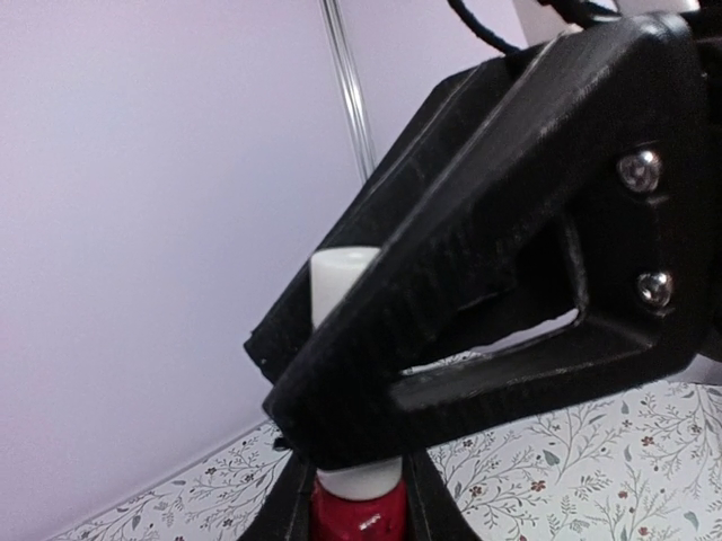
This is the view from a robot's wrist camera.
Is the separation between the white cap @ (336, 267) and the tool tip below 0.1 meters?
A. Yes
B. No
A
